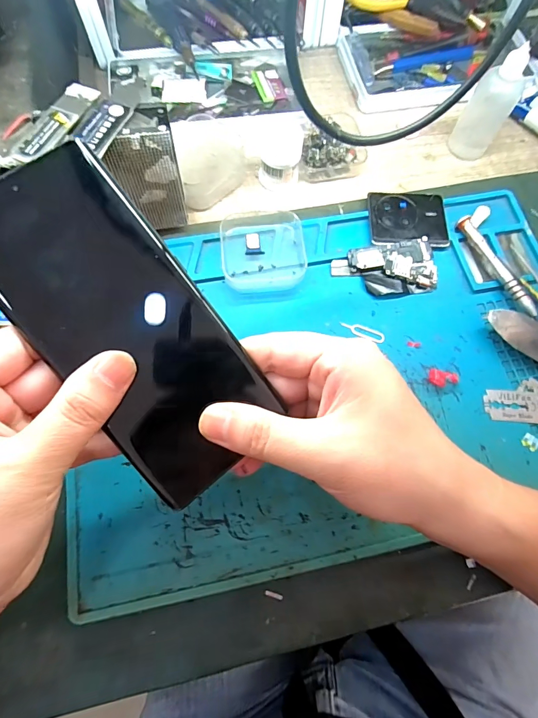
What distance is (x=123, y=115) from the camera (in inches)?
8.68

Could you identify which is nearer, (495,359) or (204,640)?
(204,640)

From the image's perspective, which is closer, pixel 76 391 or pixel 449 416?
pixel 76 391

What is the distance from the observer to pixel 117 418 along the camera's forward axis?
0.560ft

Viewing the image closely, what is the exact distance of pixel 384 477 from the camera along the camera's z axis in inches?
5.94

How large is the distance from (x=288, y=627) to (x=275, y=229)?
0.27 m

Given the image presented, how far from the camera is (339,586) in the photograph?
0.22 metres

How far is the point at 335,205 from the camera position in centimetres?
31.8

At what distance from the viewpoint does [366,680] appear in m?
0.42

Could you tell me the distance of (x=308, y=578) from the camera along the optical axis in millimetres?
224

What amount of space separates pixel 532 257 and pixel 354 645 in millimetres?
500

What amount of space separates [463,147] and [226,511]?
1.203 ft

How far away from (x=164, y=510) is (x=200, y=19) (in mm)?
450

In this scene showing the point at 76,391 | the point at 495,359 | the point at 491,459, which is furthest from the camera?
the point at 495,359

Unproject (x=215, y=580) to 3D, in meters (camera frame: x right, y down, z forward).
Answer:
(-0.032, 0.131, 0.220)

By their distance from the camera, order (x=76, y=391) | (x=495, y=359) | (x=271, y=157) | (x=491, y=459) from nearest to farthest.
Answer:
(x=76, y=391)
(x=491, y=459)
(x=495, y=359)
(x=271, y=157)

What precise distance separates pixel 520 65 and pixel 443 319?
7.80 inches

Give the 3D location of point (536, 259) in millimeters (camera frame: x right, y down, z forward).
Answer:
(217, -81, 300)

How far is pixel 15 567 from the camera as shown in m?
0.14

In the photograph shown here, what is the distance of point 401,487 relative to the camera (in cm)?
15.1

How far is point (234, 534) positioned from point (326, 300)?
17.5 centimetres

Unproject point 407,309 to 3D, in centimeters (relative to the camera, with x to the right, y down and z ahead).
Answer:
(10.7, -3.8, 28.4)

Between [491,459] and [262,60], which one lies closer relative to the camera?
[491,459]
